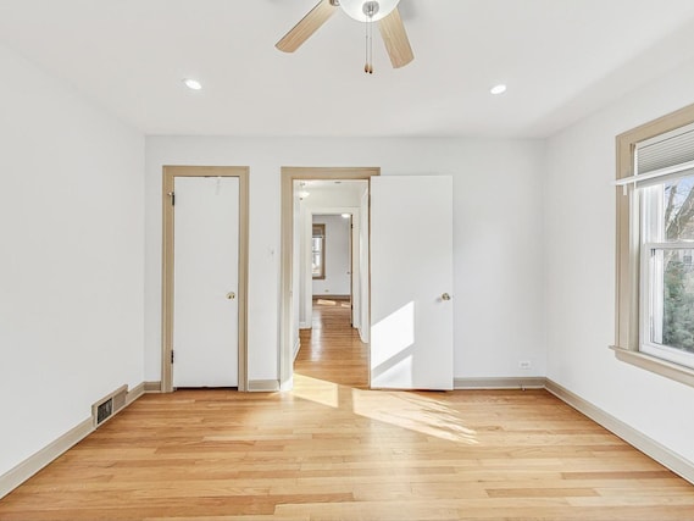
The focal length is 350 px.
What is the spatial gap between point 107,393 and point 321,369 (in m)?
1.96

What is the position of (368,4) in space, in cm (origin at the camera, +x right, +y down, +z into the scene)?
(8, -95, 130)

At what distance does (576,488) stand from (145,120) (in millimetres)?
3867

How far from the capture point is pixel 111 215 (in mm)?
2787

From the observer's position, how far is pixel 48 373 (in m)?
2.17

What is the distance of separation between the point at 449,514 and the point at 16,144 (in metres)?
3.00

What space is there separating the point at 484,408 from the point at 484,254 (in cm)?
135

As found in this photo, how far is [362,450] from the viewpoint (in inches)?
88.8

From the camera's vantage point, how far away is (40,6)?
63.2 inches

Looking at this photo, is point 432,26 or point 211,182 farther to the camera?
point 211,182

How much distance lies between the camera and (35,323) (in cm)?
209

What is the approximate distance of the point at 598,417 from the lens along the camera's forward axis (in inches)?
103

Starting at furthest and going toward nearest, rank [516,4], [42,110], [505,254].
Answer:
[505,254]
[42,110]
[516,4]

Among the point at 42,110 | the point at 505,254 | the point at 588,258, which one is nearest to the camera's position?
the point at 42,110

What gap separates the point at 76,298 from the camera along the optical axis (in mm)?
2408

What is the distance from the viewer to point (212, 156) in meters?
3.24

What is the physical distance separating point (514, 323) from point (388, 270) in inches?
51.5

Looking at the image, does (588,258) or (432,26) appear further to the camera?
(588,258)

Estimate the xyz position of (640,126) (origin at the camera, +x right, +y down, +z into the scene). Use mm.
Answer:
(1928, -879, 2275)

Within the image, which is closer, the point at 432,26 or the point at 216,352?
the point at 432,26

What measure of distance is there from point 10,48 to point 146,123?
1052mm

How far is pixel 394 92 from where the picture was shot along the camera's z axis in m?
2.37

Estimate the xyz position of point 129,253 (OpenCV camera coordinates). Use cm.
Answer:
(-186, -6, 302)
